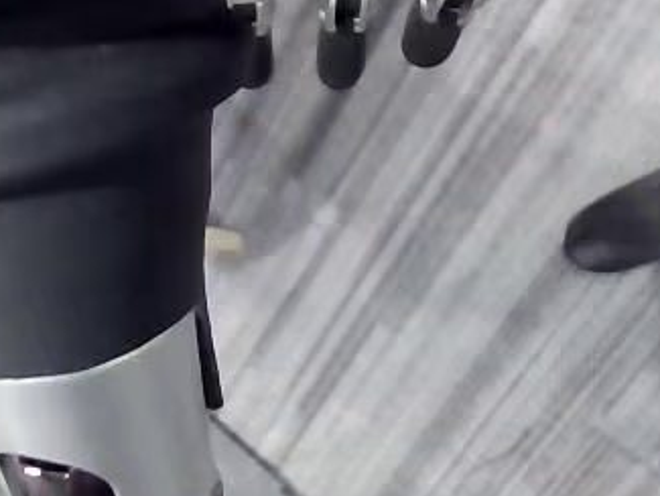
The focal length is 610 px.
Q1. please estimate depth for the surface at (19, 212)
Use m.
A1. 0.059 metres or so.

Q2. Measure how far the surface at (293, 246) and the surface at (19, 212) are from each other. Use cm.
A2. About 64.0 centimetres apart.

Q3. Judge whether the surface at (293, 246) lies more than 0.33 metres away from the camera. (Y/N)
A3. Y

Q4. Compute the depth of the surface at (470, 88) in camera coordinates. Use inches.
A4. Roughly 24.4 inches from the viewpoint.

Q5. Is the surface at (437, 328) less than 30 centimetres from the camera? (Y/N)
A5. N

